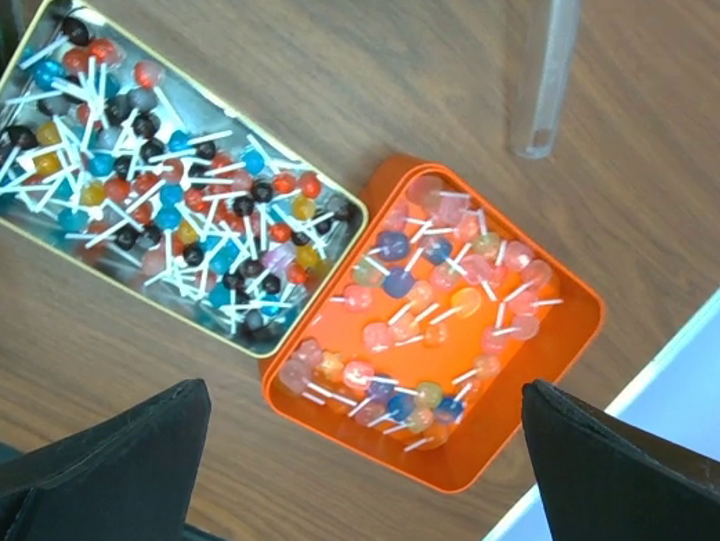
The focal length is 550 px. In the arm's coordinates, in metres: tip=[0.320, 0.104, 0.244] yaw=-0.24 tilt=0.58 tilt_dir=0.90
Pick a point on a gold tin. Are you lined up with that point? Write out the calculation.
Gold tin: pixel (195, 101)
Where the gripper would land: (276, 238)
Gap right in the image ≈ -0.041 m
Gap up in the image ≈ 0.082 m
Image right, in the arm's axes = (cos(yaw), sin(yaw)) = (cos(-0.24), sin(-0.24)) = (0.971, -0.238)
Image up, in the arm's axes = (-sin(yaw), cos(yaw)) = (0.238, 0.971)
Move = gap right × image right + gap up × image up = -0.041 × (0.971, -0.238) + 0.082 × (0.238, 0.971) = (-0.020, 0.089) m
Target = tip + move = (0.320, 0.104) + (-0.020, 0.089) = (0.300, 0.193) m
Distance to move = √((-0.020)² + 0.089²) = 0.091 m
Lined up (within 0.02 m)? 0.091 ≥ 0.02, so no
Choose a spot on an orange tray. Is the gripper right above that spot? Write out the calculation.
Orange tray: pixel (449, 466)
Where the gripper would land: (276, 238)
Gap right in the image ≈ 0.124 m
Gap up in the image ≈ -0.187 m
Image right, in the arm's axes = (cos(yaw), sin(yaw)) = (cos(-0.24), sin(-0.24)) = (0.971, -0.238)
Image up, in the arm's axes = (-sin(yaw), cos(yaw)) = (0.238, 0.971)
Move = gap right × image right + gap up × image up = 0.124 × (0.971, -0.238) + (-0.187) × (0.238, 0.971) = (0.076, -0.211) m
Target = tip + move = (0.320, 0.104) + (0.076, -0.211) = (0.396, -0.107) m
Distance to move = √(0.076² + (-0.211)²) = 0.224 m
Lined up (within 0.02 m)? 0.224 ≥ 0.02, so no
